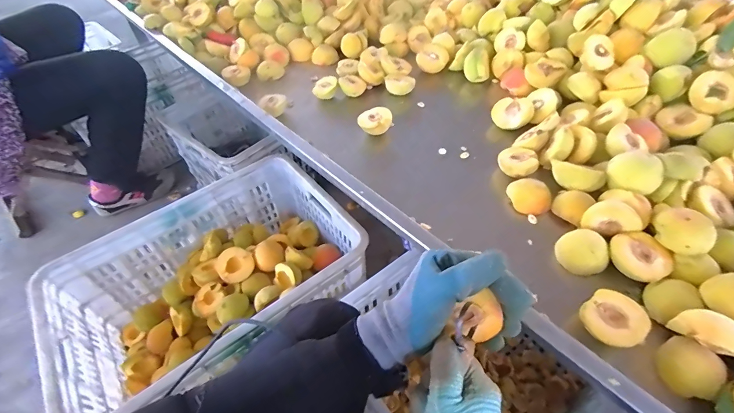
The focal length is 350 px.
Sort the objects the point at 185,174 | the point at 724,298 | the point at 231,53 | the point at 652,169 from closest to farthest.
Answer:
the point at 724,298 → the point at 652,169 → the point at 231,53 → the point at 185,174

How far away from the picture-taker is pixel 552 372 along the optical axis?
68.2cm

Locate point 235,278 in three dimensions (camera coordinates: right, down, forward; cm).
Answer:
(-26.9, 14.7, 72.6)

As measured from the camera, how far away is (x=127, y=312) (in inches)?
31.61

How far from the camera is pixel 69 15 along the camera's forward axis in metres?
1.09

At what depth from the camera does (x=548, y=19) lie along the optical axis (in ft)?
2.44

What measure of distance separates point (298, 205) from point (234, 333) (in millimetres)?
402

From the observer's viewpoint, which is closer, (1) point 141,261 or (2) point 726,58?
(2) point 726,58

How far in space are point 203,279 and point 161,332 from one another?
0.500 ft

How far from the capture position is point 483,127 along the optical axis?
25.92 inches

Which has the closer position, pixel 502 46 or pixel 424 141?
pixel 424 141

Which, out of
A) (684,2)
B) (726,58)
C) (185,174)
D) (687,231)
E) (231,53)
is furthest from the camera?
(185,174)

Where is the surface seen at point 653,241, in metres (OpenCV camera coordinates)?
(0.347, 0.042, 0.430)

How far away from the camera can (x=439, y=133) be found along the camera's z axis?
0.64 m

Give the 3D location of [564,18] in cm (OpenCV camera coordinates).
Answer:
(42.0, -39.9, 75.4)

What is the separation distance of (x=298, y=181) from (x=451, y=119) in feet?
1.16

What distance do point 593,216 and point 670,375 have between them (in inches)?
7.24

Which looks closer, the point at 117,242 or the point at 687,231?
the point at 687,231

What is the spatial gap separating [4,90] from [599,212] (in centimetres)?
123.0

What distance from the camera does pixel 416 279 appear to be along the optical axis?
1.049 ft

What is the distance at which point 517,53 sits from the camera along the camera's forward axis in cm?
74.4

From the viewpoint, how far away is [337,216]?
714 millimetres

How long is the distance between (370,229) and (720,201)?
0.67 meters
